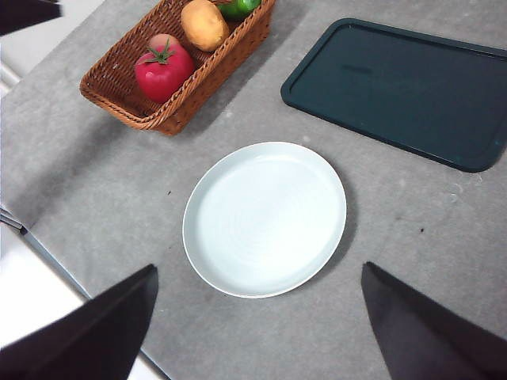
The distance between the lens and the tomato is 48 centimetres.
Seen from the camera, the grey plate lies at a depth of 40 centimetres.
For the grey plate, the width is 18 centimetres.
